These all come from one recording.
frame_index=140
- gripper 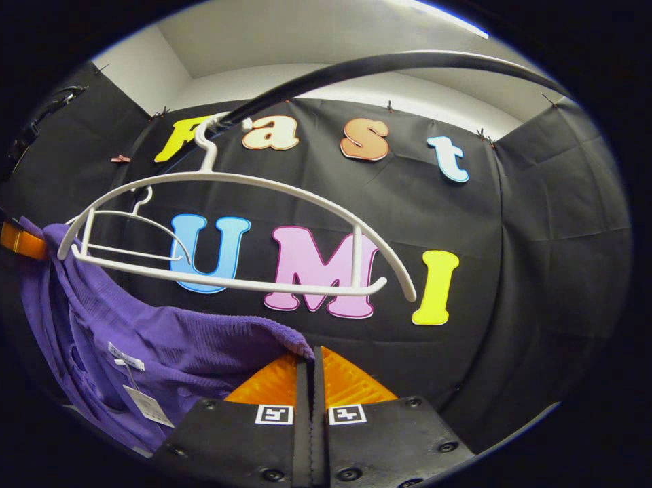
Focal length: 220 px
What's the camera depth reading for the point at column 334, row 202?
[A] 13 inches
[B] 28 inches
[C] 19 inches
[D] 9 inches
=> B
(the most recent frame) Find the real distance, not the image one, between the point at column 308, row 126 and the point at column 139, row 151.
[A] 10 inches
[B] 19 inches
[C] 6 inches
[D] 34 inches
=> D
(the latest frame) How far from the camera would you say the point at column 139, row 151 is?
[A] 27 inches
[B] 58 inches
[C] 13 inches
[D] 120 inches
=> A
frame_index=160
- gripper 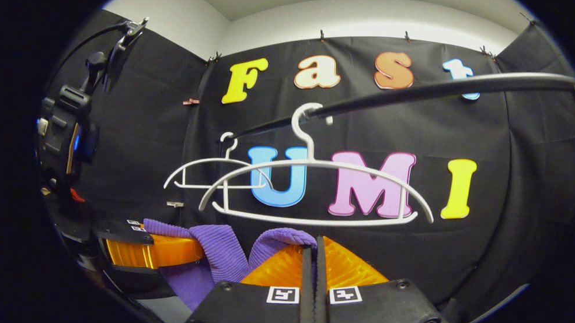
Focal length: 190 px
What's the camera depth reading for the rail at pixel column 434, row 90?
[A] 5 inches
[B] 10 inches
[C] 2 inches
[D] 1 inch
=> A
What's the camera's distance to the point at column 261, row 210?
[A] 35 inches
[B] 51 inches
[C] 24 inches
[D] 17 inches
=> A
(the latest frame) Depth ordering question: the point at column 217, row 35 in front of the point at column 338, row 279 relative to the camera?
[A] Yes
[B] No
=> B
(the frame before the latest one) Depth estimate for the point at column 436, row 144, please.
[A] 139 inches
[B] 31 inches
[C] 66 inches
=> B
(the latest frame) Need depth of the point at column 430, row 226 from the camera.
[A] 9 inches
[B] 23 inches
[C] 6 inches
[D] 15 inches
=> B
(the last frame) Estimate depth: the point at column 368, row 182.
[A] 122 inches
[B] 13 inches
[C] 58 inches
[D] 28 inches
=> D
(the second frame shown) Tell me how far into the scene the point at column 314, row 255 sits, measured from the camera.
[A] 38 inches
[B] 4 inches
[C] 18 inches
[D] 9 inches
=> B
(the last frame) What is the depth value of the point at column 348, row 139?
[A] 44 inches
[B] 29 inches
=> B
